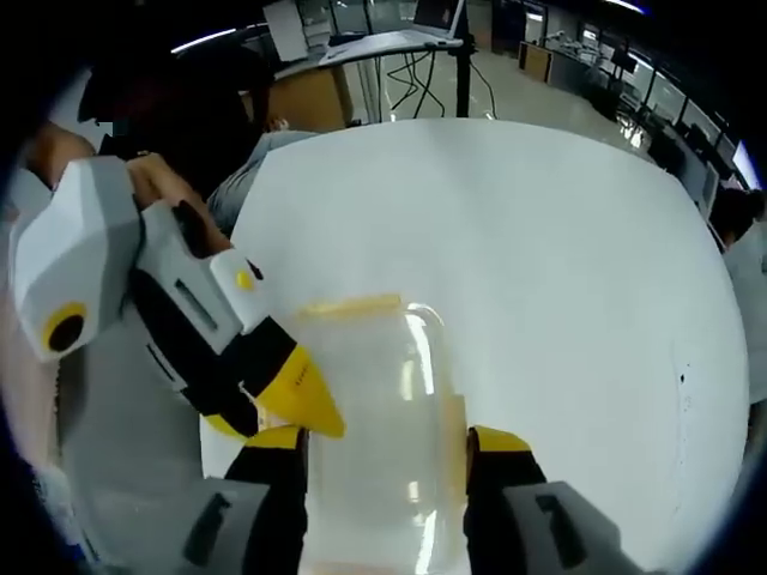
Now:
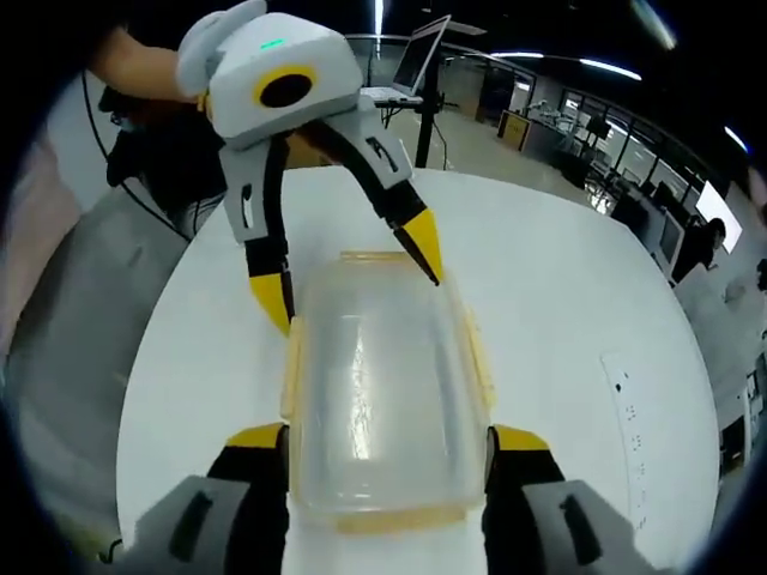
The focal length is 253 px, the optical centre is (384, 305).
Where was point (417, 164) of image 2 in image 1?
[459, 113]
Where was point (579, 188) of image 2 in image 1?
[611, 121]
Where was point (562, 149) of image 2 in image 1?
[589, 80]
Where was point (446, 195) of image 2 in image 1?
[514, 152]
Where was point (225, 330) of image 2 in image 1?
hidden
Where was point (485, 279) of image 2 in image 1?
[578, 262]
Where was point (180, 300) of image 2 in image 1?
hidden
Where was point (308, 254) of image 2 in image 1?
[384, 245]
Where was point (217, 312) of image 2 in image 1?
hidden
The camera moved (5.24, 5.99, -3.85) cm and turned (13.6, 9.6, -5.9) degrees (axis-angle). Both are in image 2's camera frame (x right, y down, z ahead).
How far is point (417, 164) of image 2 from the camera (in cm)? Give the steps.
In image 1: (459, 113)
Lens distortion: too large to triangulate
Depth ≈ 70.6 cm
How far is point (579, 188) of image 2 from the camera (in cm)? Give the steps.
In image 1: (611, 121)
Lens distortion: too large to triangulate
Depth ≈ 285.1 cm
